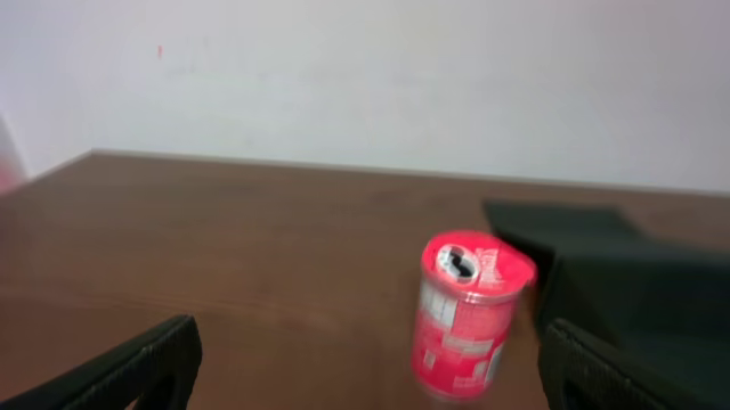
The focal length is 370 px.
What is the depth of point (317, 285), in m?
0.371
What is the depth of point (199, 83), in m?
0.614
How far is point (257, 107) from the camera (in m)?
0.620
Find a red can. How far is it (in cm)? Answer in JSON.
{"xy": [477, 272], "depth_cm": 24.3}
